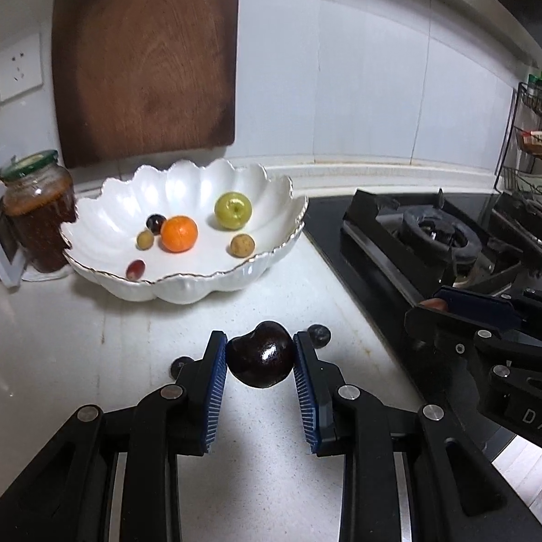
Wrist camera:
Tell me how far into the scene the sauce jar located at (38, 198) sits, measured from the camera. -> Around 24.5 cm.
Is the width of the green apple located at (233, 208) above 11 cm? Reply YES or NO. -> NO.
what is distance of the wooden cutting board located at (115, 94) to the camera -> Around 30.1 cm.
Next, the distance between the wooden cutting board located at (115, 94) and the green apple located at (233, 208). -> Around 23.9 cm.
